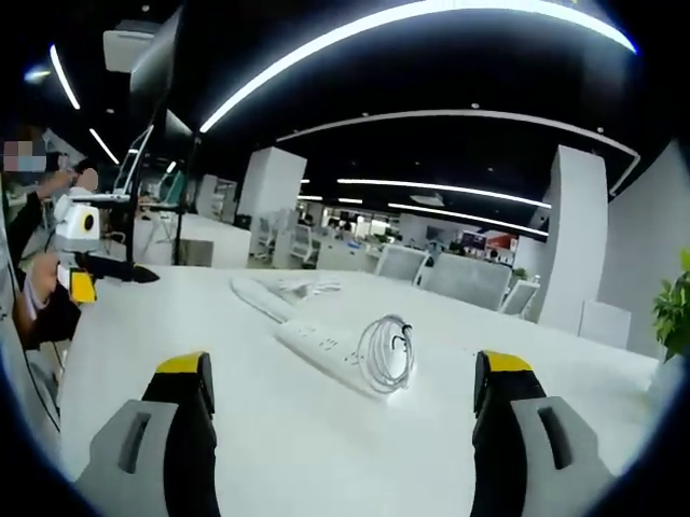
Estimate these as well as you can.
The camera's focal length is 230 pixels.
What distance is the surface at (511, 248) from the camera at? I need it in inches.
Approximately 150.6 in
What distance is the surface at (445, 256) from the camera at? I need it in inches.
Approximately 47.9 in
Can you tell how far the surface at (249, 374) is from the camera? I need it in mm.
Approximately 236 mm
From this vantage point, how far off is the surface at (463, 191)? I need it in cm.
Approximately 420.4 cm
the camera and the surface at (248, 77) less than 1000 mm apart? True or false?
False
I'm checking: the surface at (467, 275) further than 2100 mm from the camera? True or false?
False
